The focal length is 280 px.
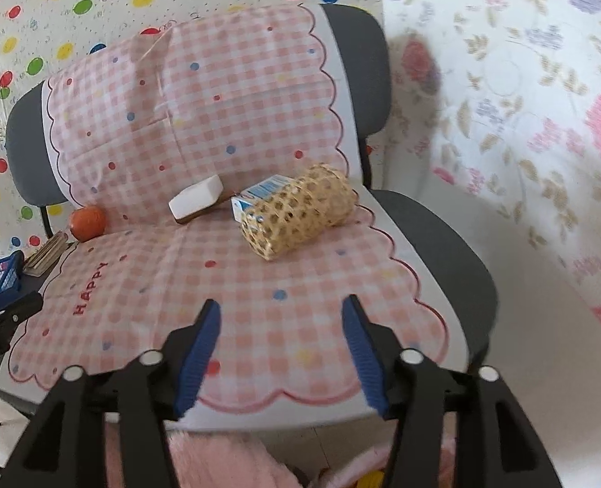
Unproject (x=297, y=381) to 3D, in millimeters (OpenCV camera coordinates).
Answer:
(-1, 116, 212)

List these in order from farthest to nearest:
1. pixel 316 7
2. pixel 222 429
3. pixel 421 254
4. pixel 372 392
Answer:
pixel 316 7
pixel 421 254
pixel 222 429
pixel 372 392

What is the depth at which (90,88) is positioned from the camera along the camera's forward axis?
325 mm

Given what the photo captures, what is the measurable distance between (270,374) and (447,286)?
0.203m

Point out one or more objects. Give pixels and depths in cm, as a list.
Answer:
- white block (196, 196): 37.9 cm
- grey chair (438, 240): 33.2 cm
- red apple (89, 222): 41.1 cm
- woven wicker tube (299, 210): 31.3 cm

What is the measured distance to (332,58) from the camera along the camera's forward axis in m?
0.382

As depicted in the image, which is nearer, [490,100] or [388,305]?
[388,305]

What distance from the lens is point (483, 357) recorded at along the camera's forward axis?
25.4cm

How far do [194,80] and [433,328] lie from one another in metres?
0.471

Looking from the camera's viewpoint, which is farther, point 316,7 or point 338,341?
point 316,7

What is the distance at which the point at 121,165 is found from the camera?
39.3 cm

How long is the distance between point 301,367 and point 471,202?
0.518 meters

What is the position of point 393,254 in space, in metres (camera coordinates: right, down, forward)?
(0.113, 0.014, 0.322)

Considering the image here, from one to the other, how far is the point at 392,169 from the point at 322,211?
553 mm

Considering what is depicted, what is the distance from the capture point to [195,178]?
454 mm

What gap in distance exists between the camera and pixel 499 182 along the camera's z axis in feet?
1.409

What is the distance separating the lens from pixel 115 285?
11.52 inches

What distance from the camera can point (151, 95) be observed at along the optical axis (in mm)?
356
